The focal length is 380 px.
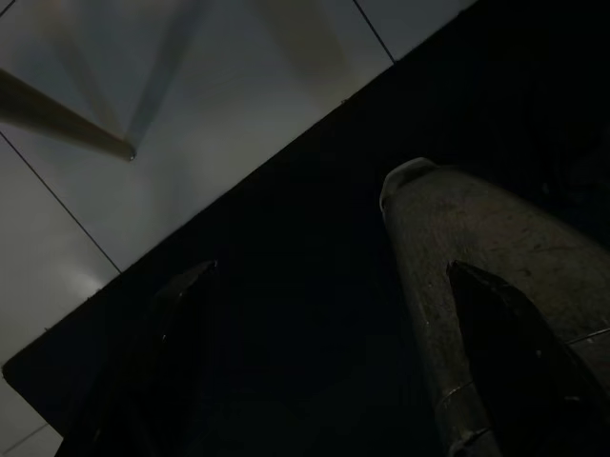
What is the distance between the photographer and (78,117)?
37.8 cm

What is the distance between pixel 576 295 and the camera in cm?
10.4

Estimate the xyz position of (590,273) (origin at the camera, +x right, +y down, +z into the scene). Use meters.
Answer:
(0.081, 0.012, 0.108)

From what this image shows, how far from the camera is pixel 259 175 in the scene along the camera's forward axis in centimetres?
42.5

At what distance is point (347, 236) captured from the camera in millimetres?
435

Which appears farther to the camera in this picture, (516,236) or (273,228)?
(273,228)

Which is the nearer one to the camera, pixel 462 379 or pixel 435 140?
pixel 462 379

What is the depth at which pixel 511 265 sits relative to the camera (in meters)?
0.12

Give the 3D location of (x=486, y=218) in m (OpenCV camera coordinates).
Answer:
(0.071, -0.005, 0.149)

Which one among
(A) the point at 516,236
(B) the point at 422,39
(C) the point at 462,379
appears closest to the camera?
(C) the point at 462,379

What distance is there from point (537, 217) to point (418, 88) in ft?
1.00

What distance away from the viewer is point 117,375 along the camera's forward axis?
67 millimetres

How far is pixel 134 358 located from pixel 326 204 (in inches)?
14.43

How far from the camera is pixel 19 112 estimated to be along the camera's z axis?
0.939ft

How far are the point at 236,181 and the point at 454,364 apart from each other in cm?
35.2

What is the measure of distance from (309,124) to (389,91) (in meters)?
0.09

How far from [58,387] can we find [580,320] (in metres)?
0.57

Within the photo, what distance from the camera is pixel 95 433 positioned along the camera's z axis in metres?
0.06

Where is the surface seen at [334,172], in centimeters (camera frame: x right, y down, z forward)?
(3.2, -6.4, 42.2)

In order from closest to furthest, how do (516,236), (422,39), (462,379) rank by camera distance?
1. (462,379)
2. (516,236)
3. (422,39)

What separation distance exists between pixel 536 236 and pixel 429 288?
40mm

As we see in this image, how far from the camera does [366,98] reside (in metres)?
0.41
